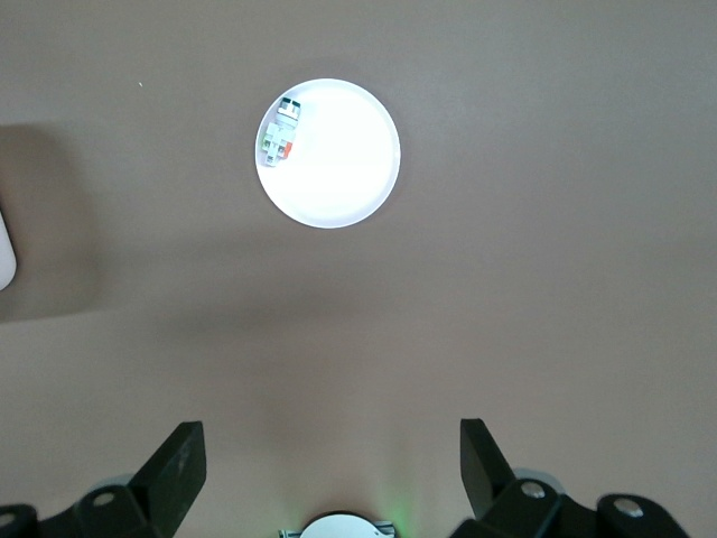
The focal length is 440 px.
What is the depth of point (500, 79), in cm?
54.8
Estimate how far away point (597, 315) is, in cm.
62.7
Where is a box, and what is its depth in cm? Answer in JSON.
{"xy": [6, 252], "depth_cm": 56.5}
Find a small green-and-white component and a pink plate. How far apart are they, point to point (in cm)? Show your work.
Small green-and-white component: at (278, 135), depth: about 52.5 cm
Pink plate: at (346, 158), depth: about 56.6 cm
Difference in the image plane: about 8.3 cm
Depth difference = 56.6 - 52.5 = 4.1 cm
Distance = sqrt(difference in the image plane^2 + depth difference^2) = sqrt(8.3^2 + 4.1^2) = 9.3 cm
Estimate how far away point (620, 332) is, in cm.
63.4
